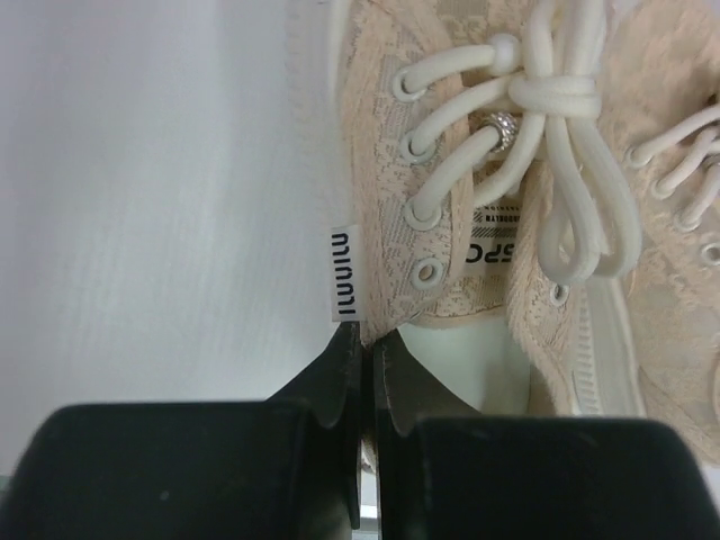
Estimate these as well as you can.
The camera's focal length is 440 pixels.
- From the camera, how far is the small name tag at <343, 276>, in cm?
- 12.2 cm
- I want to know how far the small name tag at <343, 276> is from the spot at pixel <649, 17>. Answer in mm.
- 165 mm
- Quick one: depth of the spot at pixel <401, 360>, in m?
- 0.102 m
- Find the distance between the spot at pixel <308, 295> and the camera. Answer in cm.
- 21.1 cm
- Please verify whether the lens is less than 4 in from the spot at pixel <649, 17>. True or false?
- False
